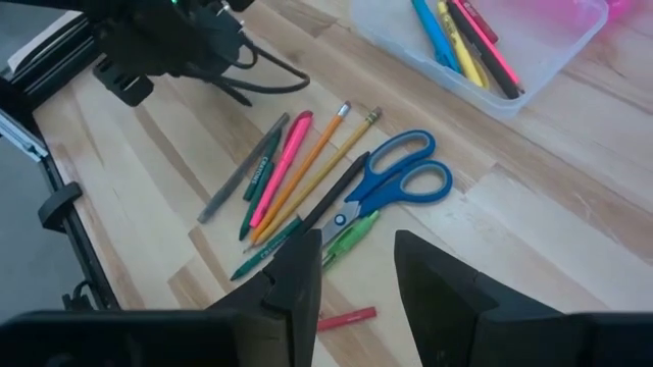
Q: What vertical direction in the picture is the blue pen near column 445, row 56 from the green pen near column 357, row 230, up or down?
A: up
Q: If the goal is to move the gripper away from the blue pen near column 445, row 56, is the correct sideways direction left or right?
A: left
Q: Given a maximum fingertip travel of 8cm, is the red pen near column 352, row 317 out of reach of the gripper?
A: yes
Q: i'm wondering: would 50cm forward leave the fingertips short of the blue pen near column 445, row 56?
A: no
